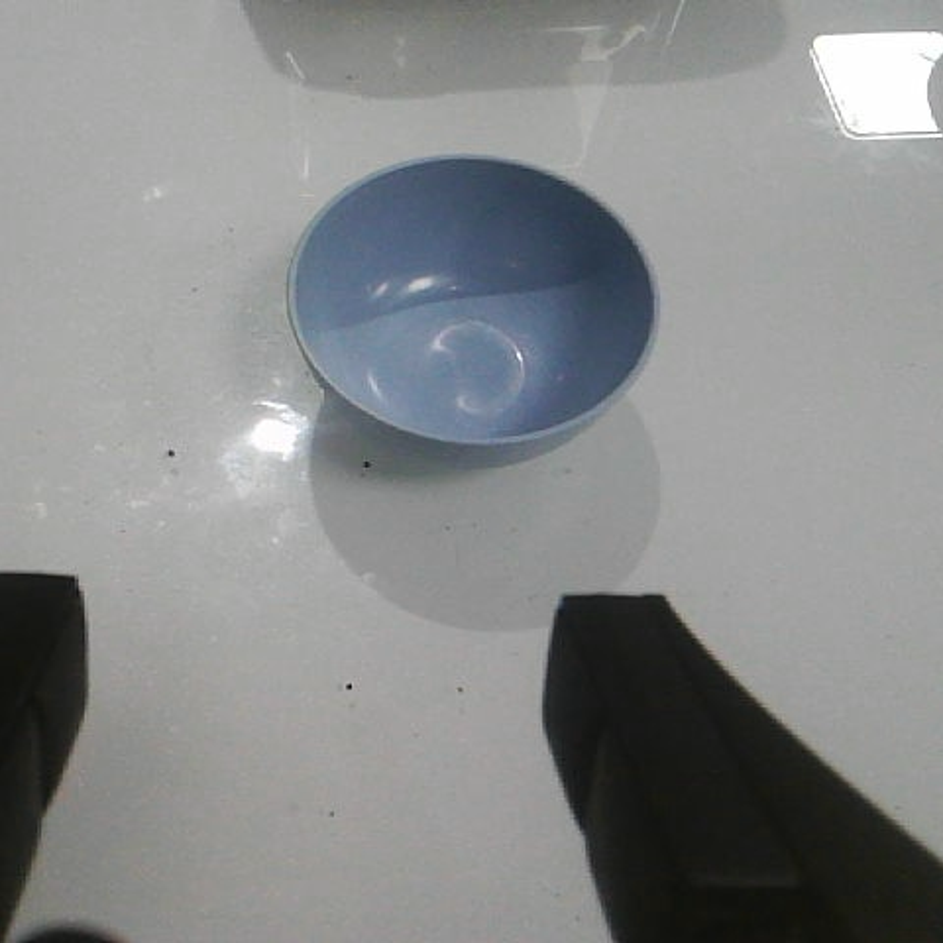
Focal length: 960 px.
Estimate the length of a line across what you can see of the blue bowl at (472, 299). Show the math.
Real size ≈ 13.2 cm
Edges: (289, 301), (653, 301)
Size in the image = 653 - 289 = 364 px
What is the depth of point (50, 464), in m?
0.383
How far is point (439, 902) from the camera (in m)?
0.300
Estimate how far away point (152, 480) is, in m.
0.378
